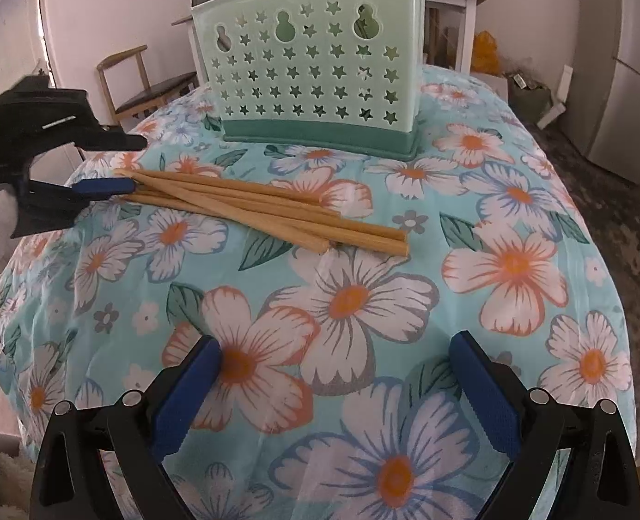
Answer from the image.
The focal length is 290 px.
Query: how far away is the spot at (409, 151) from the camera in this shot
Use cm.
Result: about 19.4 centimetres
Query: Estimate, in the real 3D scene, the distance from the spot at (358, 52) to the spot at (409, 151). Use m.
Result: about 0.082 metres
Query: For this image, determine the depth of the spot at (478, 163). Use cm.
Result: about 17.3 centimetres
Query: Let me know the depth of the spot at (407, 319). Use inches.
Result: about 4.3 inches
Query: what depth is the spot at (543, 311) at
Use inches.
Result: about 4.0 inches
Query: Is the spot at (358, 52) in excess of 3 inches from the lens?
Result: yes
